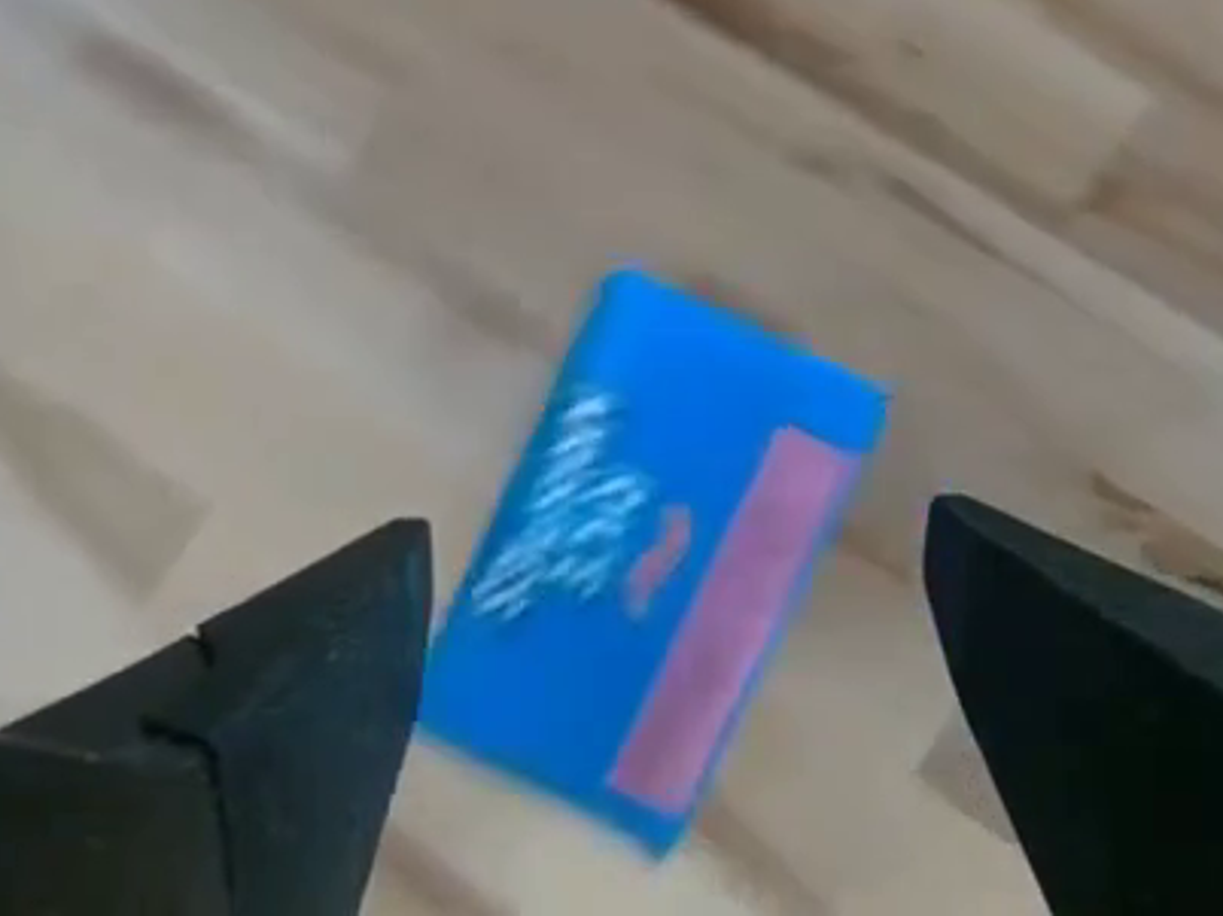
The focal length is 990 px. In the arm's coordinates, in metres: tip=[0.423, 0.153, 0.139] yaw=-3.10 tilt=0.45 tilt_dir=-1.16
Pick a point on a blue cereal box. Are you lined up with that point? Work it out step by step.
Blue cereal box: at (686, 473)
Spot straight below the gripper: (701, 519)
Offset right in the image ~ -0.003 m
Offset up in the image ~ 0.006 m
Image right, in the arm's axes = (cos(yaw), sin(yaw)) = (cos(-3.10), sin(-3.10)) = (-0.999, -0.042)
Image up, in the arm's axes = (-sin(yaw), cos(yaw)) = (0.042, -0.999)
Move = offset right * image right + offset up * image up = -0.003 * (-0.999, -0.042) + 0.006 * (0.042, -0.999) = (0.003, -0.006) m
New position = tip + move = (0.423, 0.153) + (0.003, -0.006) = (0.426, 0.147) m
Length of the move = sqrt(0.003**2 + (-0.006)**2) = 0.007 m
Lined up (within 0.02 m)? 0.007 < 0.02, so yes
